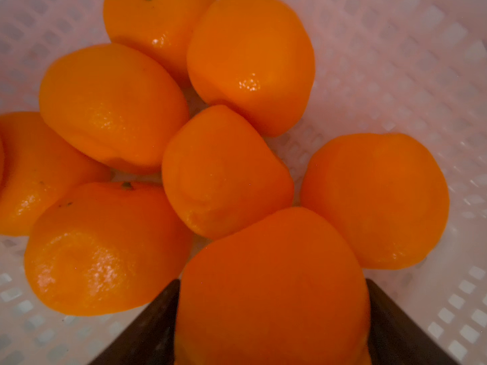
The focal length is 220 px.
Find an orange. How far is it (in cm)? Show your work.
Pixel: (272, 249)
Edges: (180, 286), (367, 286)
Span in pixels = 367 - 180 = 187 px
Actual span ≈ 6.5 cm
Distance from the camera = focal length · actual span / span in pixels = 220 · 6.5 / 187 = 7.6 cm
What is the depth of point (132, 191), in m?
0.121
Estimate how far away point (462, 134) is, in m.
0.110
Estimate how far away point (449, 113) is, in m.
0.107
